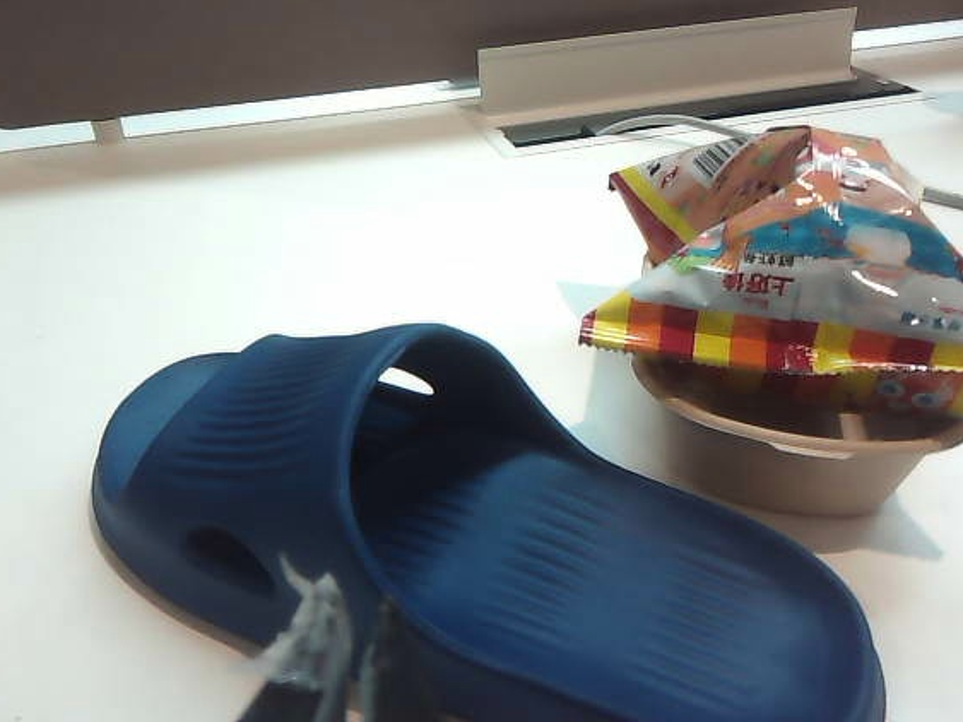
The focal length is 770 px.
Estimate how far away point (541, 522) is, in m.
0.26
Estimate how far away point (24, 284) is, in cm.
46.3
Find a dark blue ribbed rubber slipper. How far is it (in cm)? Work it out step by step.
Pixel: (471, 536)
Endpoints: (96, 522), (756, 522)
Size in pixels = 756 − 96 = 660 px
Real size ≈ 22.6 cm
Distance from the camera = focal length × real size / size in pixels = 770 × 22.6 / 660 = 26.4 cm
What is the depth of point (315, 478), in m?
0.22
